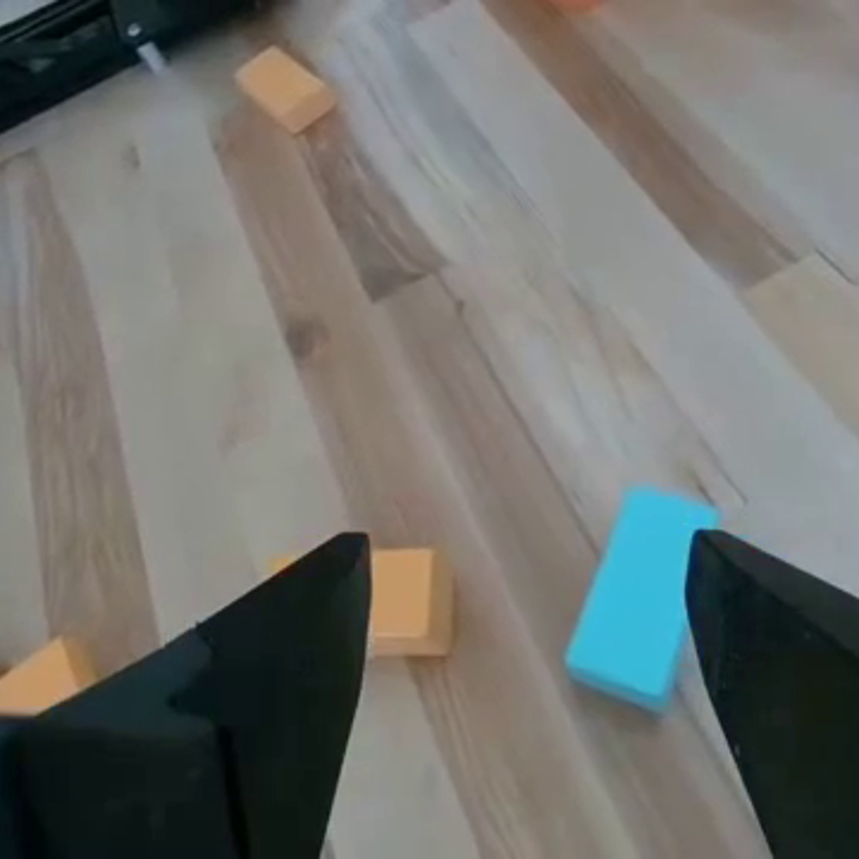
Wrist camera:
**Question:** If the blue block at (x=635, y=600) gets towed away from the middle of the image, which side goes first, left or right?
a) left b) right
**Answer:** b)

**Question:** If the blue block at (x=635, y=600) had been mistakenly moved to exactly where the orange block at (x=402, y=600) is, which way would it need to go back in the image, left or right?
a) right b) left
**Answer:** a)

